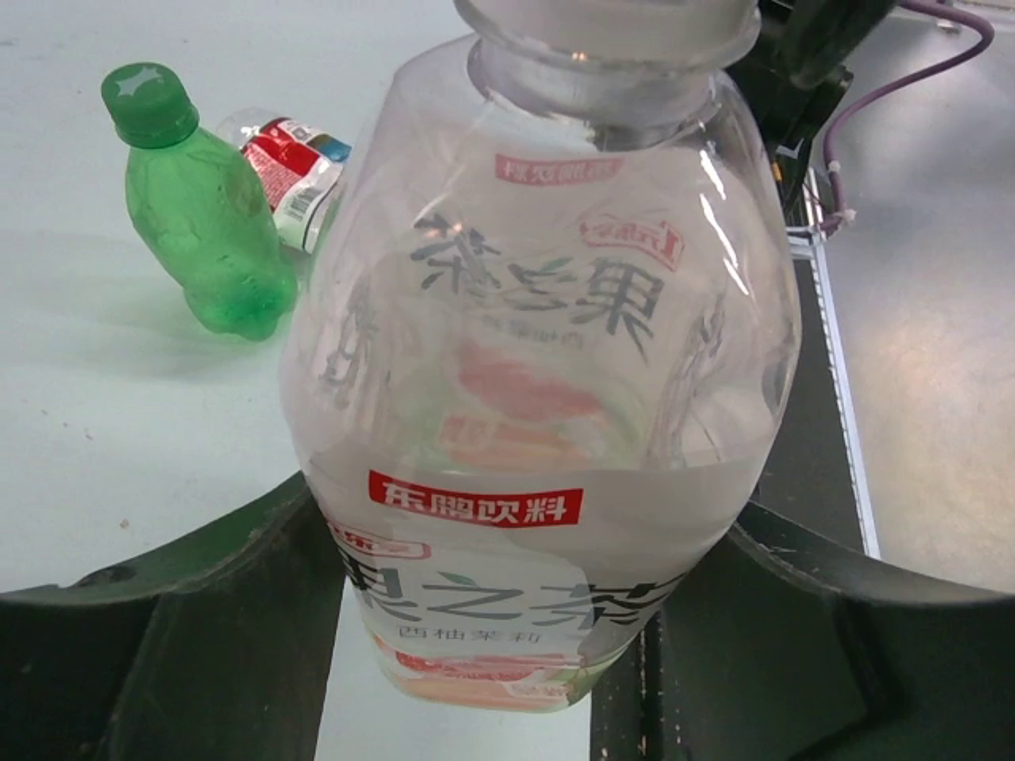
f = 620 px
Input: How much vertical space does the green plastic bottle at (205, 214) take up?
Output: I'd say 6.3in.
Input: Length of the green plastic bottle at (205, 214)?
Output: Estimated 5.8in.
